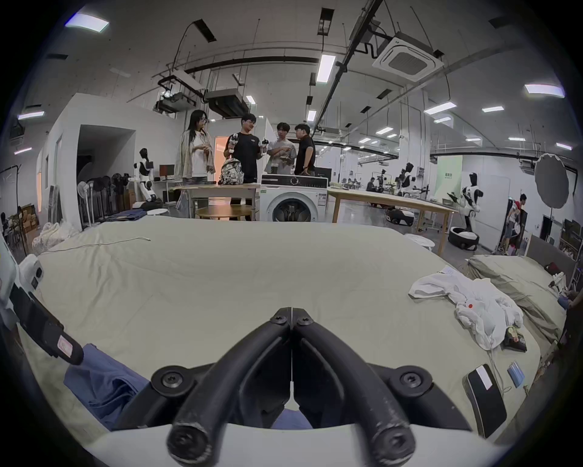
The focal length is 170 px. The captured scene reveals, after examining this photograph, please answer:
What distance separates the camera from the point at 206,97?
12.538 feet

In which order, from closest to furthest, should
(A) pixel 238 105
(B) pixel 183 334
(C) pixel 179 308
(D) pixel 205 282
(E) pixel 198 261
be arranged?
(B) pixel 183 334
(C) pixel 179 308
(D) pixel 205 282
(E) pixel 198 261
(A) pixel 238 105

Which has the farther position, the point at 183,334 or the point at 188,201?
the point at 188,201

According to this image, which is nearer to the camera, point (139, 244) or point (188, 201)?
point (139, 244)

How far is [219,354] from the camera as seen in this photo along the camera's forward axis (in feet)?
0.732

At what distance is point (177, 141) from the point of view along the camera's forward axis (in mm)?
4763

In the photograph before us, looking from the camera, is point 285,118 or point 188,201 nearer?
point 188,201

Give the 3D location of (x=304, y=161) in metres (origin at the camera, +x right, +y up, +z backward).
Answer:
(0.165, 0.912, -2.078)

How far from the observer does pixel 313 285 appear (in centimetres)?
42.9

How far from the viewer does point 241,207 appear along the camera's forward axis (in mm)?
2063

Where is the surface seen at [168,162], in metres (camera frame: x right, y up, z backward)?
(-4.174, 2.404, -4.567)

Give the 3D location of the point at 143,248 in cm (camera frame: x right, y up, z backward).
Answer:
(-58.1, -5.9, -51.4)

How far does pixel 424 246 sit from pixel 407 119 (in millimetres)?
6459

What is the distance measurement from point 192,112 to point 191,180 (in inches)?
35.97

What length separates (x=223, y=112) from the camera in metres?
4.697

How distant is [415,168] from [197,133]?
22.055 feet

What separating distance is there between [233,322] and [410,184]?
448.9 centimetres

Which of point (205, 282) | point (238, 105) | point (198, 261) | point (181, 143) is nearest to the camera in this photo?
point (205, 282)

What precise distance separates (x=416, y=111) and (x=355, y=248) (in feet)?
24.450

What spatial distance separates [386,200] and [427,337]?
4.826 ft

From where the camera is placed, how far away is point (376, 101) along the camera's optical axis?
622.3 centimetres

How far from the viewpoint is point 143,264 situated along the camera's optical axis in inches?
16.43

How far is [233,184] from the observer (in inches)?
63.78
